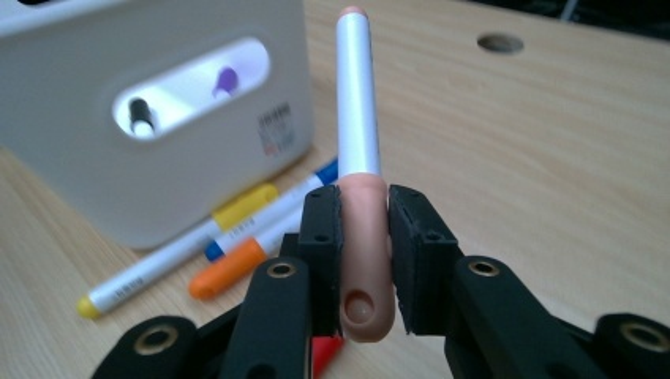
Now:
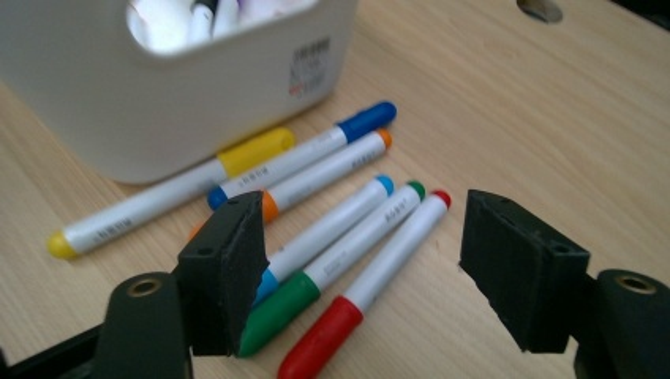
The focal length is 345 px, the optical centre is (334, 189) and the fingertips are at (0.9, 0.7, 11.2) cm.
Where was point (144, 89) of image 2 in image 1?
[136, 166]
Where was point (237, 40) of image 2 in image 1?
[203, 119]
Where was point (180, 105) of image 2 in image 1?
[169, 175]
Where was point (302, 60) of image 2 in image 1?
[268, 125]
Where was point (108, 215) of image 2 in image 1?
[124, 277]
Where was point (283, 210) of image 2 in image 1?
[269, 253]
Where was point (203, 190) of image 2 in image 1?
[201, 245]
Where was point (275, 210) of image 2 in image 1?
[262, 254]
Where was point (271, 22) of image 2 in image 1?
[227, 102]
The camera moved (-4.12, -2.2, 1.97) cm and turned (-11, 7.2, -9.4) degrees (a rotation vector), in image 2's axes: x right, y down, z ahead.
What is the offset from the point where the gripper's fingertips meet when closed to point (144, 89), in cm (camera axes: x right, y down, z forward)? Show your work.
Same point in image 1: (136, 166)
Lens distortion: small
With the camera's turn undone = (136, 166) rotated by (11, -7.2, 9.4) degrees = (76, 52)
Parallax in x = 76 − 144 = -68 px
Pixels from centre = 76 − 334 = -258 px
Depth = (focal length × move right − pixels from centre × move ahead) / parallax = (345 × (-4.12) − (-258) × 1.97) / (-68) = (-1421.4 − (-508.26)) / (-68) = -913.14 / (-68) = 13.4 cm
Right of the camera = (x − centre x) × depth / focal length = (144 − 334) × 13.4 / 345 = -7.4 cm
Down from the camera = (y − centre y) × depth / focal length = (89 − 189) × 13.4 / 345 = -3.9 cm
Offset = (right, down, depth) − fingertips = (-7.4, -3.9, 13.4) − (0.9, 0.7, 11.2) = (-8.3, -4.6, 2.2) cm
Between the fingers? no
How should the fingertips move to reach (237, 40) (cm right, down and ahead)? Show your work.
Same point in image 1: (203, 119)
Lens distortion: small
With the camera's turn undone = (203, 119) rotated by (11, -7.2, 9.4) degrees = (161, 12)
Parallax in x = 161 − 237 = -76 px
Pixels from centre = 161 − 334 = -173 px
Depth = (focal length × move right − pixels from centre × move ahead) / parallax = (345 × (-4.12) − (-173) × 1.97) / (-76) = (-1421.4 − (-340.81)) / (-76) = -1080.59 / (-76) = 14.2 cm
Right of the camera = (x − centre x) × depth / focal length = (237 − 334) × 14.2 / 345 = -4.0 cm
Down from the camera = (y − centre y) × depth / focal length = (40 − 189) × 14.2 / 345 = -6.1 cm
Offset = (right, down, depth) − fingertips = (-4.0, -6.1, 14.2) − (0.9, 0.7, 11.2) = (-4.9, -6.8, 3.0) cm
Between the fingers? no
